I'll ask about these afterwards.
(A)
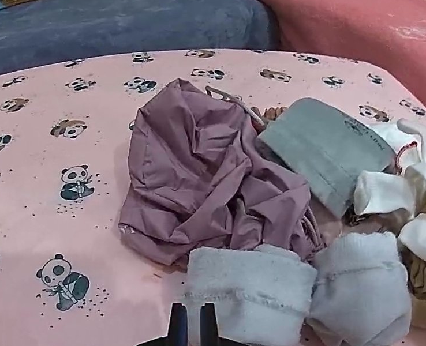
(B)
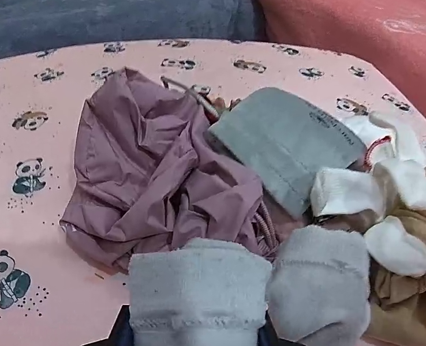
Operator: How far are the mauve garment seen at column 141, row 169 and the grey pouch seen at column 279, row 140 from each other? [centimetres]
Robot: around 7.5 cm
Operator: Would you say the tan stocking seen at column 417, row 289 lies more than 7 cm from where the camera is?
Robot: yes
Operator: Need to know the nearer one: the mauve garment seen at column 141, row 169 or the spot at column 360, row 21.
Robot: the mauve garment seen at column 141, row 169
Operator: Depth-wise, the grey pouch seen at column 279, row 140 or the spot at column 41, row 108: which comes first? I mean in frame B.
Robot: the grey pouch seen at column 279, row 140
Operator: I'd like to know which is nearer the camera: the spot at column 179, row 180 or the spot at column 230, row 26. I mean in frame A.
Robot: the spot at column 179, row 180
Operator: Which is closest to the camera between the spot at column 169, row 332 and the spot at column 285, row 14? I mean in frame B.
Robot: the spot at column 169, row 332
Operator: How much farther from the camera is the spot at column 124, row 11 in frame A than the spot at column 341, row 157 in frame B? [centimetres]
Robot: 44.0 cm
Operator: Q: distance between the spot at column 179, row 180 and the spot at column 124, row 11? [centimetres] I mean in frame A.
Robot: around 55.9 cm
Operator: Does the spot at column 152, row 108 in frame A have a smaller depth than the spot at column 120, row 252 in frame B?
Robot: no
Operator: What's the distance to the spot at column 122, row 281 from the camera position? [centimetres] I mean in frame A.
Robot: around 18.6 cm
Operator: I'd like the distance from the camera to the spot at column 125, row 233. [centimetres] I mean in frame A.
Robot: around 19.4 cm
